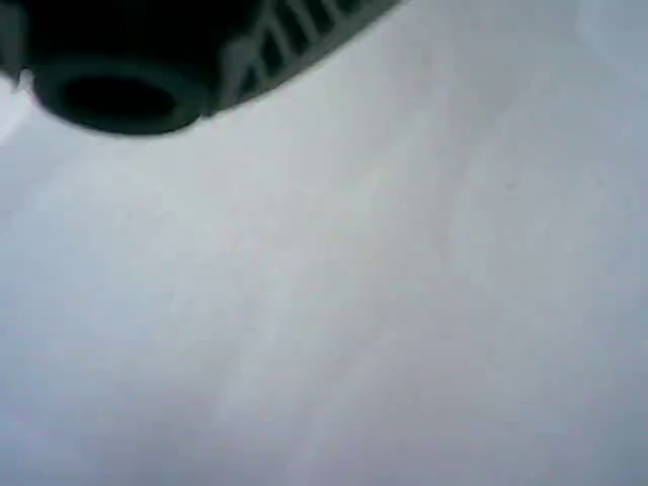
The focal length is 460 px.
How much distance separates the camera from the surface at x=29, y=420? Answer: 249 mm
Can you tell how far the surface at x=42, y=375 is from the camera? Answer: 240 mm
i need the depth for the surface at x=77, y=354 Answer: 236 mm
Estimate the distance that separates the surface at x=53, y=183 and the surface at x=42, y=375. Answer: 105 mm
Distance from camera to the surface at x=53, y=183: does it exceed 400 mm? Return a boolean. Answer: false
Distance from the surface at x=77, y=354 to the surface at x=29, y=420? Answer: 54 mm
